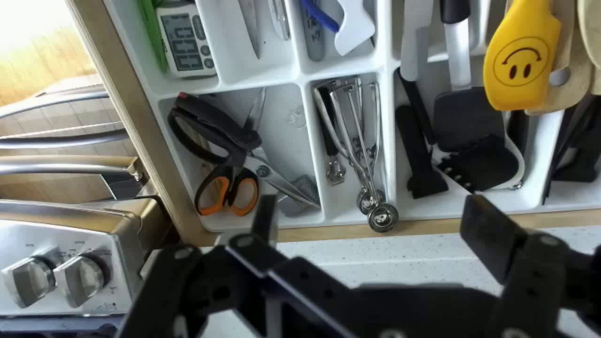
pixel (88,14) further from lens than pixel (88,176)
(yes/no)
no
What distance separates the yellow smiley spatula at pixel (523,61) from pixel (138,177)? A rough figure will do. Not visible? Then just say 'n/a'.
19 inches
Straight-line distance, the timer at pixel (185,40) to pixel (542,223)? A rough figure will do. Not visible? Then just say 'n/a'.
20 inches
